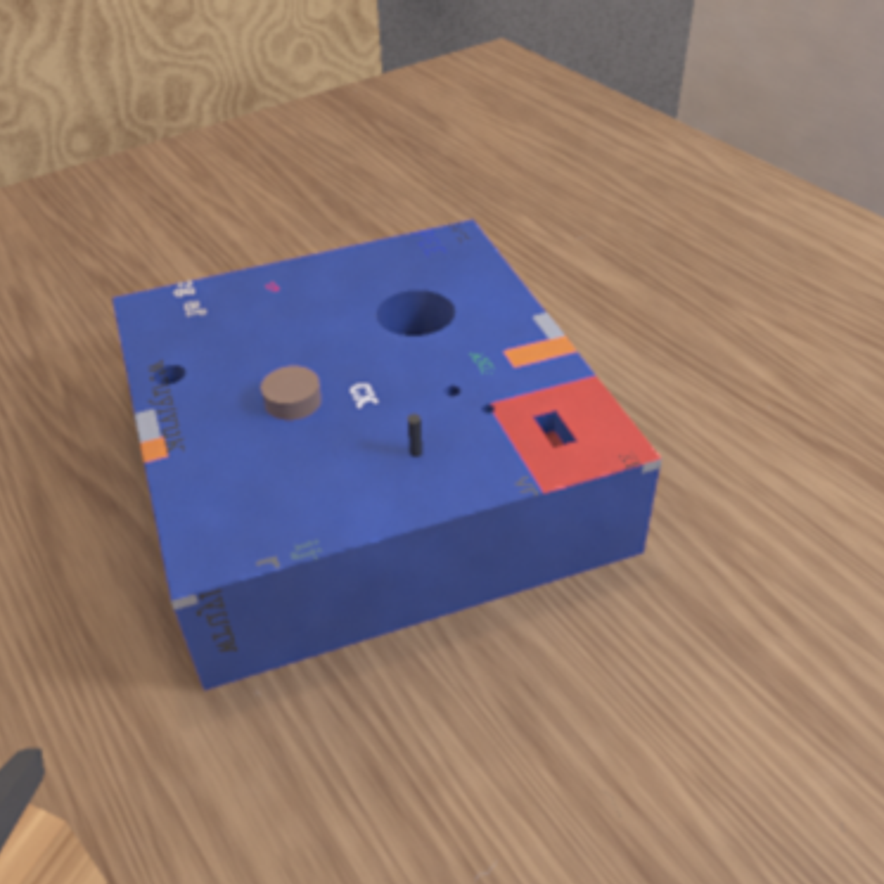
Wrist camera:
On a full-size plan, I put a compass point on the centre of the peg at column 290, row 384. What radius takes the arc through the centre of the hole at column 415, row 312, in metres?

Approximately 0.06 m

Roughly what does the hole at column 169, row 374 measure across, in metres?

Approximately 0.01 m

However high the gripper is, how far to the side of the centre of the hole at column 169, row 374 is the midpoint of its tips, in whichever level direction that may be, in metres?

Approximately 0.23 m

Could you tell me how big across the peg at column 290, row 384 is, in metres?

Approximately 0.02 m

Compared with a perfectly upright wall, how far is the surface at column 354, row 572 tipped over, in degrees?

Approximately 0°

